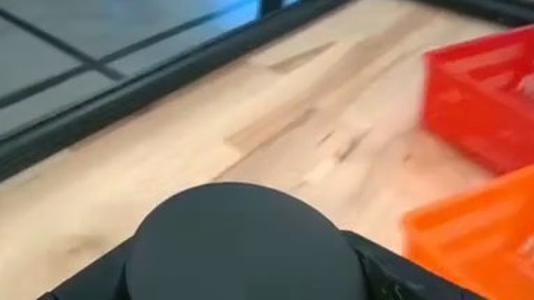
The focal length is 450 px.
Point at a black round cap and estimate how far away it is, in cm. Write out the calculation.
Position in the image: (248, 297)
Opposite edges: (128, 296), (365, 296)
Size in the image = 365 − 128 = 237 px
Real size ≈ 4.2 cm
Depth = focal length × real size / size in the image = 450 × 4.2 / 237 = 8.0 cm
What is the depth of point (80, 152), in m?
0.31
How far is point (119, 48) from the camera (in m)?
2.40
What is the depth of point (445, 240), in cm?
22.6
